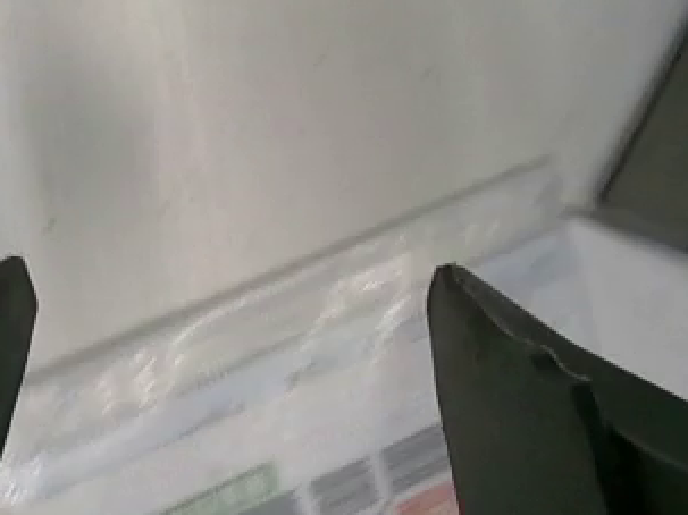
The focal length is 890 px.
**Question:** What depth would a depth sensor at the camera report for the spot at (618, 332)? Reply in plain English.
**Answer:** 349 millimetres from the camera.

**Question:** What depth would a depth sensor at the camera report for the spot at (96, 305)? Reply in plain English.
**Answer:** 273 millimetres from the camera.

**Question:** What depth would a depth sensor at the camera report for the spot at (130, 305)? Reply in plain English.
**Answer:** 277 millimetres from the camera.

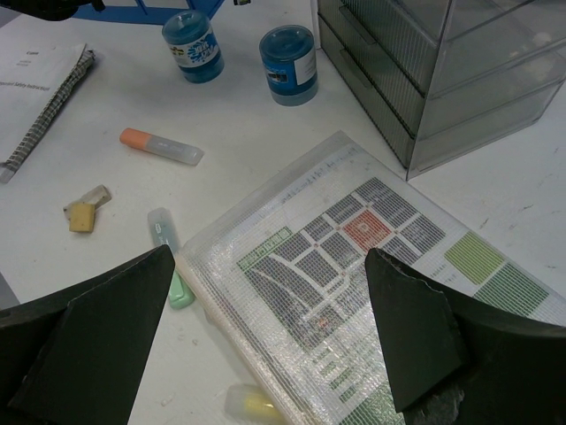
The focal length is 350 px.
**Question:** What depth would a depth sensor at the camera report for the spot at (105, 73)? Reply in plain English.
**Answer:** 549 millimetres from the camera.

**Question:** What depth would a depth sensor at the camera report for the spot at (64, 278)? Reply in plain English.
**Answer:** 379 millimetres from the camera.

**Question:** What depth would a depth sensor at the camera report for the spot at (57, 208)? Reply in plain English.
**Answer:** 430 millimetres from the camera.

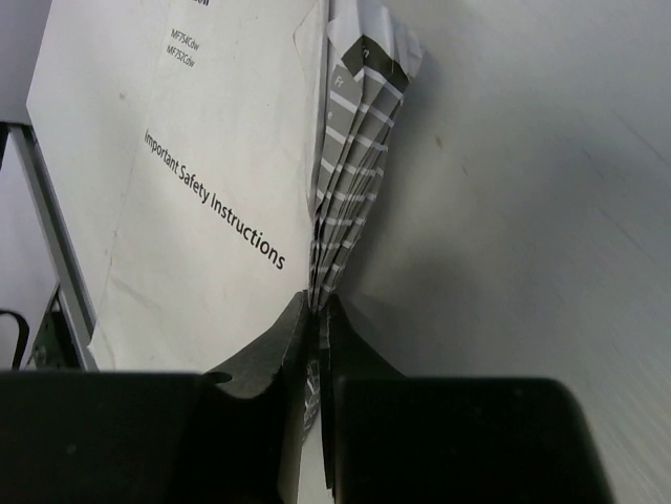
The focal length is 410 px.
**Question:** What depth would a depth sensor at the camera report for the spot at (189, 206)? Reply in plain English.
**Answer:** 211 millimetres from the camera.

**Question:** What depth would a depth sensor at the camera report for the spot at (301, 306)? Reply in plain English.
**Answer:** 128 millimetres from the camera.

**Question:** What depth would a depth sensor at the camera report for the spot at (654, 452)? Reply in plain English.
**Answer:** 94 millimetres from the camera.

